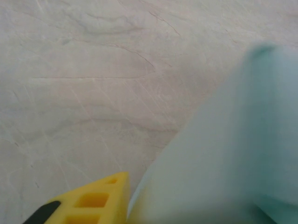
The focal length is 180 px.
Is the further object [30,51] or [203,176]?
[30,51]

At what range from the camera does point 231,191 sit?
136 mm

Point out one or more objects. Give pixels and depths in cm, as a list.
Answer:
- blurred teal paper [223,154]: 14.6 cm

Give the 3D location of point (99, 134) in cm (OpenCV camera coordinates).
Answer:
(-4.0, 1.8, 15.3)

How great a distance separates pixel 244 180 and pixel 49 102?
0.576 ft

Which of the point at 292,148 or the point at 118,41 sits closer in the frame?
the point at 292,148

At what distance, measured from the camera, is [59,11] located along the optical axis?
0.217 meters

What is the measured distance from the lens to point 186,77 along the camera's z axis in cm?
18.0

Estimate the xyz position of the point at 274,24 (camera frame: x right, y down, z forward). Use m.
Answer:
(0.153, -0.105, 0.216)

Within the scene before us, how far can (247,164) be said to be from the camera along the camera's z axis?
14.4cm

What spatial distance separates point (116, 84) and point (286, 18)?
0.222 m

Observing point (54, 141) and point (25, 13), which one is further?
point (25, 13)

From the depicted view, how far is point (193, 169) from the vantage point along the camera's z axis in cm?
14.2

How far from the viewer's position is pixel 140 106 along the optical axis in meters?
0.165

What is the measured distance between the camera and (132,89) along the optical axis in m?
0.172

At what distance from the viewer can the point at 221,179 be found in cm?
13.9

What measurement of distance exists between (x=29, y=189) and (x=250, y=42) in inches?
9.96

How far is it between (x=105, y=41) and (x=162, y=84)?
0.269ft
